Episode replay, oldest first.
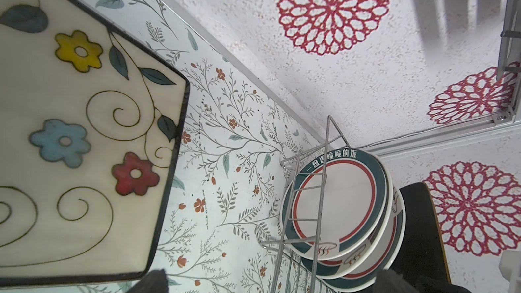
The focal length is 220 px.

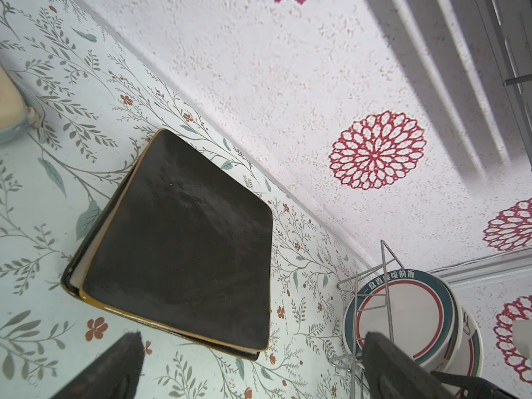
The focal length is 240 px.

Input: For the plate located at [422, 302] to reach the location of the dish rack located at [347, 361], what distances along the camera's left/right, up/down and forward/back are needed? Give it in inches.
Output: left 3.6 inches / down 4.6 inches / forward 2.2 inches
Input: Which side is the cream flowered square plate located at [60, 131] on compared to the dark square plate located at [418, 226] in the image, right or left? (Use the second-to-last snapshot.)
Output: left
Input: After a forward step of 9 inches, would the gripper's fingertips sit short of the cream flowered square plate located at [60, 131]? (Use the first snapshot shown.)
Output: no
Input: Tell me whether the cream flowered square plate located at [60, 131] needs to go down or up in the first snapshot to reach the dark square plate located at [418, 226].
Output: down
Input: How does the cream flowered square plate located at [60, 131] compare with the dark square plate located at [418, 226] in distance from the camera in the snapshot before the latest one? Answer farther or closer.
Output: closer
